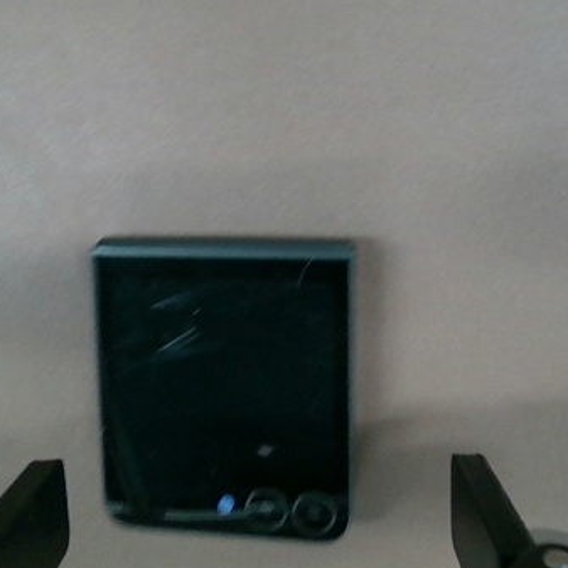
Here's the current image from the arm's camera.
1. From the jaws, how far left or right is the phone at (x=226, y=385)?
Left 9 mm.
2. Along the gripper's pointing direction, how far is the fingertip plane from the phone at (x=226, y=385)?
13 mm.
